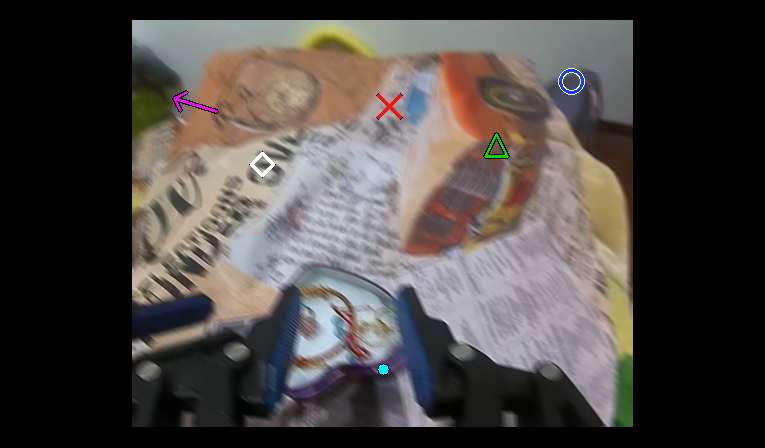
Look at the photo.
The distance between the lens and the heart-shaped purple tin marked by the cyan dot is 6.6 inches.
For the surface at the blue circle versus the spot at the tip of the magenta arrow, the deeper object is the spot at the tip of the magenta arrow.
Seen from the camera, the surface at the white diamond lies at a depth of 12.2 inches.
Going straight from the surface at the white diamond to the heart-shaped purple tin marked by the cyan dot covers 9.9 inches.
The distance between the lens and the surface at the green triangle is 15.4 inches.
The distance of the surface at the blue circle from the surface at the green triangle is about 39.7 inches.
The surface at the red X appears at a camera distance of 20.1 inches.
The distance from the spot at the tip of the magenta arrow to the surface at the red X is 60.1 inches.
